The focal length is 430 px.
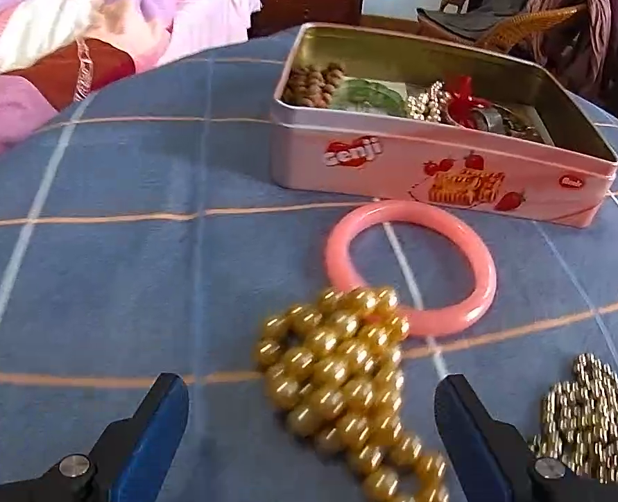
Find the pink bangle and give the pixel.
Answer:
(410, 266)

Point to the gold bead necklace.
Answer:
(349, 394)

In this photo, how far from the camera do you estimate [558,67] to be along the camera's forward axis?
102.2cm

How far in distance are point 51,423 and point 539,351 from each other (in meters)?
0.192

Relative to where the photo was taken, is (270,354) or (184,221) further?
(184,221)

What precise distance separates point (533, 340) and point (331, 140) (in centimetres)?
13.0

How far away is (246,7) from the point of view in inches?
62.68

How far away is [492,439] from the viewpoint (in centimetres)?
7.9

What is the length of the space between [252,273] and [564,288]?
0.151 metres

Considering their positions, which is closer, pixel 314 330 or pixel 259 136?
pixel 314 330

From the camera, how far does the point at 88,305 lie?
0.158 metres

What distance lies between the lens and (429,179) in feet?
0.688

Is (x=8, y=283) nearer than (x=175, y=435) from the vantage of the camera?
No

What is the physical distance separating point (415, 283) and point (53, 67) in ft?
1.812

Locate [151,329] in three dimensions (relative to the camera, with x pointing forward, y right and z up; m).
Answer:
(0.155, -0.061, -0.030)

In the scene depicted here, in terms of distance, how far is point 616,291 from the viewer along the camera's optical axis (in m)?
0.184

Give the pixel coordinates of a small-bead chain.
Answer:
(587, 414)

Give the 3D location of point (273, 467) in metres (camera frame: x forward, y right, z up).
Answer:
(0.123, -0.011, -0.069)

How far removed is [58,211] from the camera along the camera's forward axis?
192 mm

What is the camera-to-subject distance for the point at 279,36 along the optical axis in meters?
0.371

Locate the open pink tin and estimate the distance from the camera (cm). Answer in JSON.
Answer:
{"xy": [436, 172], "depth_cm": 20.7}
